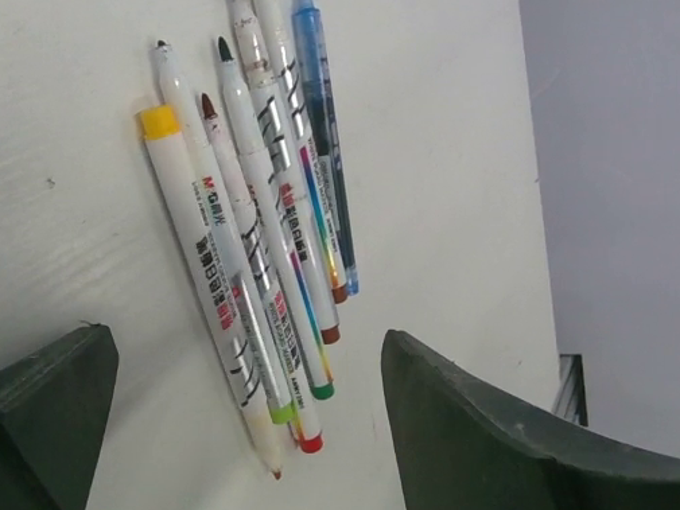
Operator: Estimate how far from the lens the spot at (x=420, y=396) is. Round it. Reply in plain English.
Robot: The spot at (x=420, y=396) is at a depth of 4 in.
Operator: Estimate how far from the lens the spot at (x=647, y=26) is. Round it. Reply in plain English.
Robot: The spot at (x=647, y=26) is at a depth of 17 in.
Operator: Estimate how far from the lens the spot at (x=70, y=442) is. Round it. Reply in plain English.
Robot: The spot at (x=70, y=442) is at a depth of 4 in.
Operator: Estimate how far from the lens the spot at (x=625, y=311) is. Round it. Reply in plain English.
Robot: The spot at (x=625, y=311) is at a depth of 22 in.
